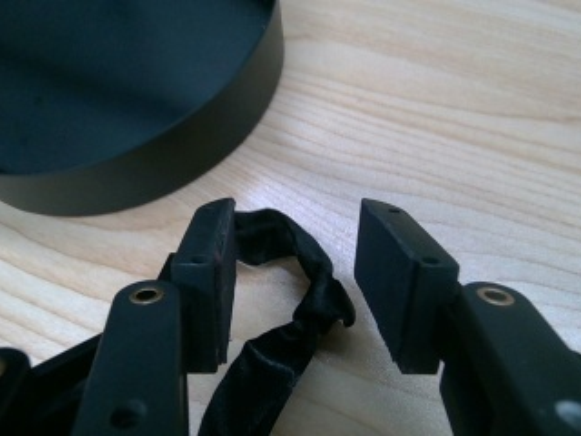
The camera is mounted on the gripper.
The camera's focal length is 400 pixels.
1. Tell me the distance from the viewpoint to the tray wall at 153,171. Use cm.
12.6cm
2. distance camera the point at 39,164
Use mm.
150mm
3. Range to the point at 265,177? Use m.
0.143m
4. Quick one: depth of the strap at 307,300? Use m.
0.098m
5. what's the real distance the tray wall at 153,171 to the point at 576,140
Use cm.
14.5cm
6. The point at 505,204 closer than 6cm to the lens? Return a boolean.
false
